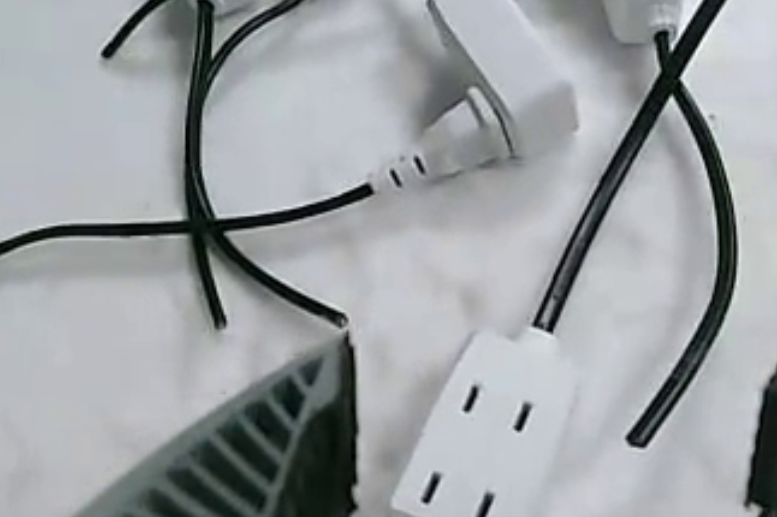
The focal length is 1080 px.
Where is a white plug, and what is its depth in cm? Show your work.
Position in the image: (470, 494)
Edges: (426, 420), (549, 474)
Size in pixels = √((549 - 426)² + (474 - 420)²) = 134 px
Actual size ≈ 2.9 cm
Depth = focal length · actual size / size in pixels = 1080 · 2.9 / 134 = 23.4 cm
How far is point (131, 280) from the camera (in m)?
0.296
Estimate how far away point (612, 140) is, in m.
0.295
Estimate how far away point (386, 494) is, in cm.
24.7
